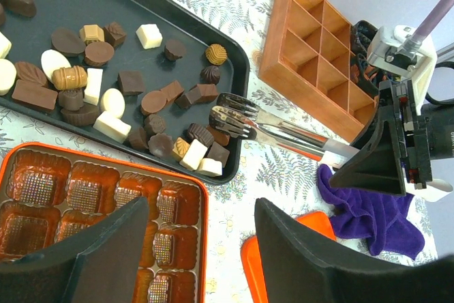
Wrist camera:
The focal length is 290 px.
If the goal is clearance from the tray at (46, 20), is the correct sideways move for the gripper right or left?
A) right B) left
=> A
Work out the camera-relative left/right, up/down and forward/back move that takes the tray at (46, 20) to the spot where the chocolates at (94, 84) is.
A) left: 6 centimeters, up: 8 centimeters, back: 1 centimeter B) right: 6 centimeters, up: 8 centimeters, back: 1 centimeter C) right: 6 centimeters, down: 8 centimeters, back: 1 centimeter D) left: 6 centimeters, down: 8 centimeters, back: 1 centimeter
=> C
